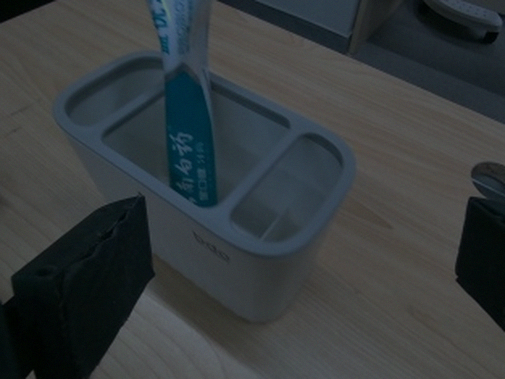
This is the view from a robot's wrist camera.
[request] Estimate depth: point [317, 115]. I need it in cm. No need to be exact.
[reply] 35 cm.
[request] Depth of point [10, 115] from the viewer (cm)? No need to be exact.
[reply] 34 cm.
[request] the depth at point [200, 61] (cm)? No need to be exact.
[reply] 17 cm.
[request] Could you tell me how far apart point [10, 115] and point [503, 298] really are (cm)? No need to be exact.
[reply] 40 cm.
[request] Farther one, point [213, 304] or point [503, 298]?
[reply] Point [213, 304].
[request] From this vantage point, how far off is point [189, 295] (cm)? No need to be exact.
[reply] 24 cm.
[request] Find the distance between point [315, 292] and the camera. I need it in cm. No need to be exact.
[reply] 24 cm.
